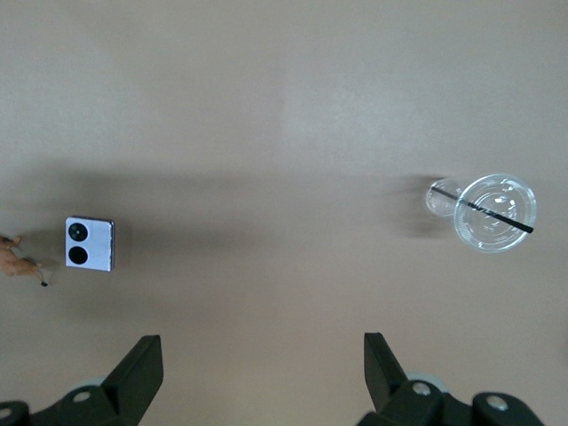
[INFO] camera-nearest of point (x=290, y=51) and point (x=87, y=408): point (x=87, y=408)
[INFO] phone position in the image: (x=90, y=244)
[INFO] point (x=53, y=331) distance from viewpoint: 24 inches
